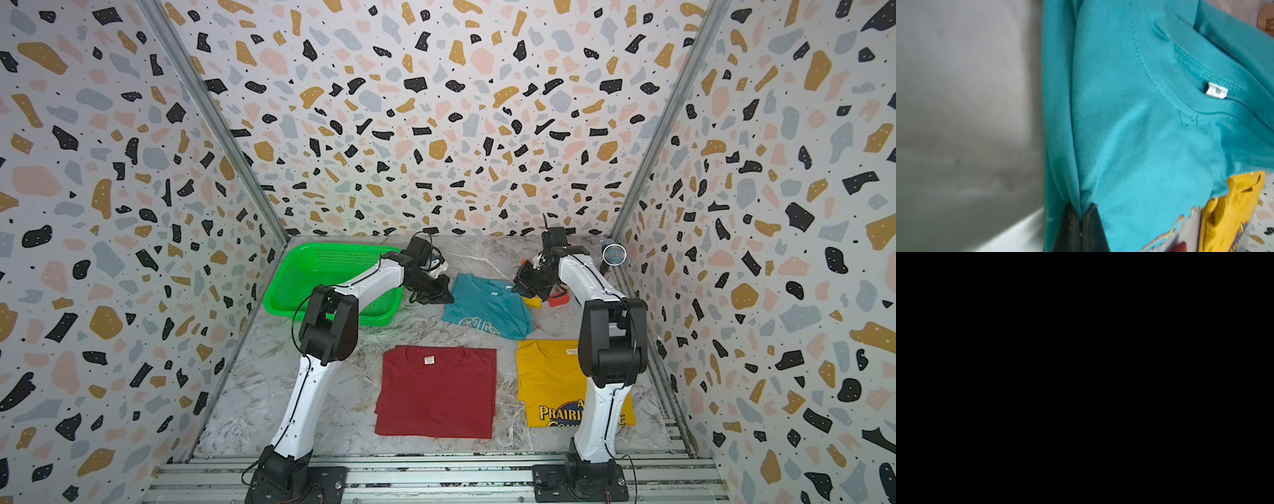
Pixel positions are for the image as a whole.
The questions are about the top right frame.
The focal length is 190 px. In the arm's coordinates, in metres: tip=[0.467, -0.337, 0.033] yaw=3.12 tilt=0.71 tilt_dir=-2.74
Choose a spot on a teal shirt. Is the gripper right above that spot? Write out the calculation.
Teal shirt: pixel (1137, 106)
Going straight down, the gripper lands at: (1072, 199)
Gap right in the picture ~ 0.027 m
Gap up in the picture ~ 0.049 m
Picture right, in the arm's axes = (cos(yaw), sin(yaw)) = (cos(3.12), sin(3.12)) = (-1.000, 0.022)
Picture up, in the arm's axes = (-sin(yaw), cos(yaw)) = (-0.022, -1.000)
Move = gap right * picture right + gap up * picture up = 0.027 * (-1.000, 0.022) + 0.049 * (-0.022, -1.000) = (-0.028, -0.048) m
New position = tip + move = (0.467, -0.337) + (-0.028, -0.048) = (0.439, -0.385) m
Distance to move = sqrt((-0.028)**2 + (-0.048)**2) = 0.056 m
Lined up (within 0.02 m)? 0.056 >= 0.02, so no
